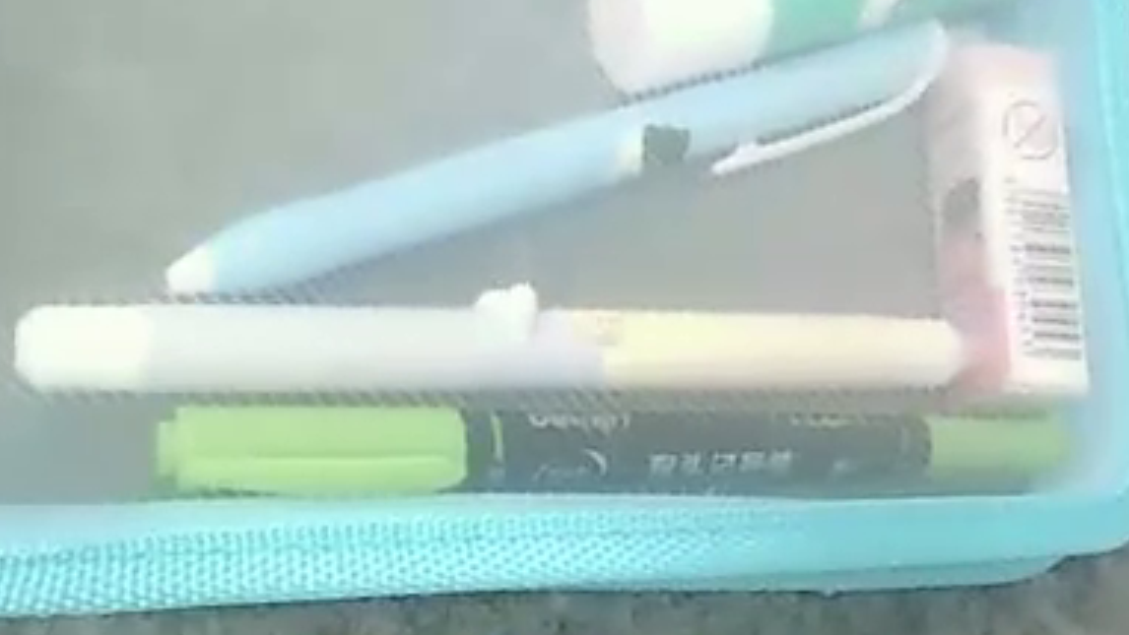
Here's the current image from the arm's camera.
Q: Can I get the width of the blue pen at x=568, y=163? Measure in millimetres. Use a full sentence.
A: The blue pen at x=568, y=163 measures 13 mm across.
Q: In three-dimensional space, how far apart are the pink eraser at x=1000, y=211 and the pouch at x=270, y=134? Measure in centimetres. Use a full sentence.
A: The distance from the pink eraser at x=1000, y=211 to the pouch at x=270, y=134 is 12.1 cm.
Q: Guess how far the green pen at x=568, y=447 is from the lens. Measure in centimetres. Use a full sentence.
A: From the lens, the green pen at x=568, y=447 is about 19.2 cm away.
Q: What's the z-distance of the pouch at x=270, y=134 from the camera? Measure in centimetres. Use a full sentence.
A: In camera coordinates, the pouch at x=270, y=134 has a depth of 20.1 cm.
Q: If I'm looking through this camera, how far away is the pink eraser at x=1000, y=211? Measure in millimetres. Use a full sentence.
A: Along the camera's viewing axis, the pink eraser at x=1000, y=211 is 223 mm out.
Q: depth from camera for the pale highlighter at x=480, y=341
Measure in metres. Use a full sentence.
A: Seen from the camera, the pale highlighter at x=480, y=341 lies at a depth of 0.192 m.
